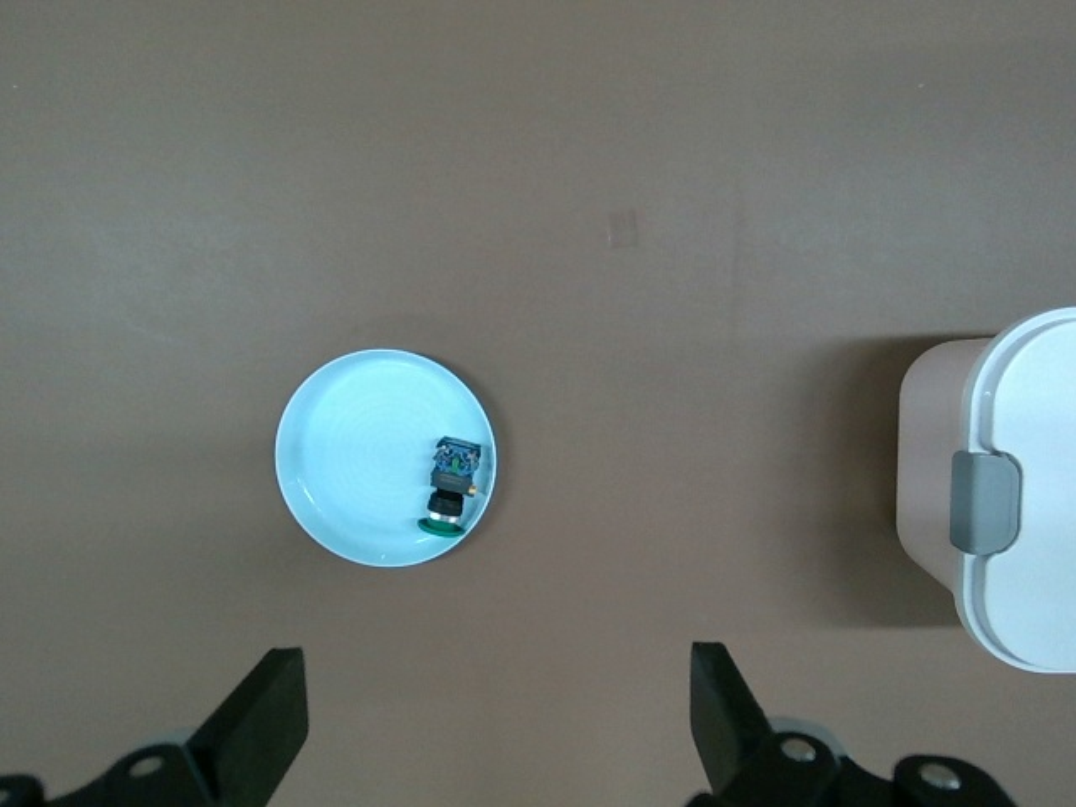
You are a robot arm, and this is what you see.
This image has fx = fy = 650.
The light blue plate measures 18.4 centimeters across.
